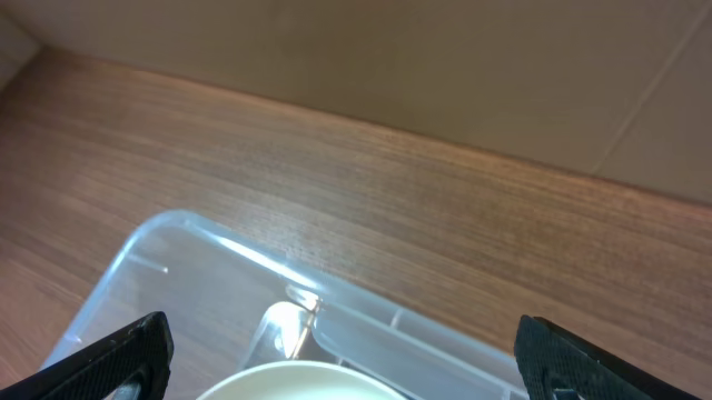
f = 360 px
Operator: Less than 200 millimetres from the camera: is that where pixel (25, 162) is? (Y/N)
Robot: N
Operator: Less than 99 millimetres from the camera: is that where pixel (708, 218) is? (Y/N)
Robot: N
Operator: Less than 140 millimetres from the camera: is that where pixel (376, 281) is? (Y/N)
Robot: N
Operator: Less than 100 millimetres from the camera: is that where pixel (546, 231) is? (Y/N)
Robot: N
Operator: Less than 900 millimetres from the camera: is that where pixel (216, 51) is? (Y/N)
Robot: Y
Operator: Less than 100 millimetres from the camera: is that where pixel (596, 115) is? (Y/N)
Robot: N
